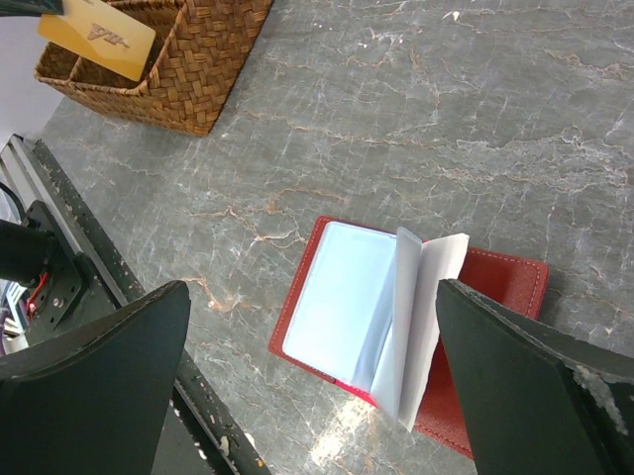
<question>Does the hand show up to the left of the brown woven basket at (x=205, y=29) in the frame?</question>
<answer>No</answer>
<question>To withdraw sideways from the gold card marked VIP at (x=94, y=30), should the gripper move to the left or to the right?</question>
<answer>right</answer>
